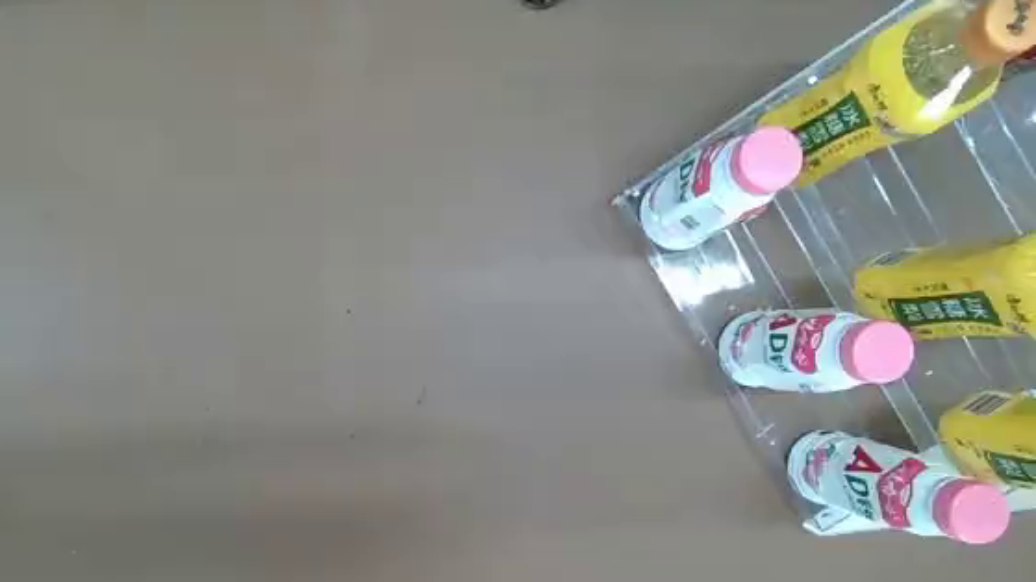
A gripper closing on the pink cap located at <766, 162> needs an opening of about 4.1cm.
Along the camera's viewing axis, the pink cap located at <766, 162> is 43.7cm out.
